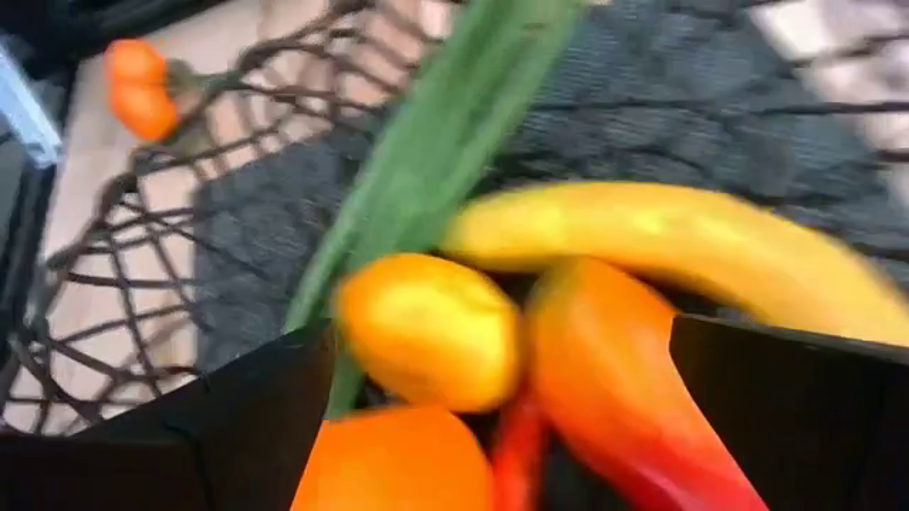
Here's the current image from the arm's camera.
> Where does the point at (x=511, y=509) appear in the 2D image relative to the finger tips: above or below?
below
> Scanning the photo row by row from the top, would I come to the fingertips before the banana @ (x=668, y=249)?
no
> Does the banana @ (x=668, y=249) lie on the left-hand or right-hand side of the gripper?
right
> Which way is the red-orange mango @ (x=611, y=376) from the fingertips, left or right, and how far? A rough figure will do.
right by 3 cm
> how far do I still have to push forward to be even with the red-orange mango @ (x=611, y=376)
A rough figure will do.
2 cm
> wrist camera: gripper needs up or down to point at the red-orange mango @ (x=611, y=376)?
down
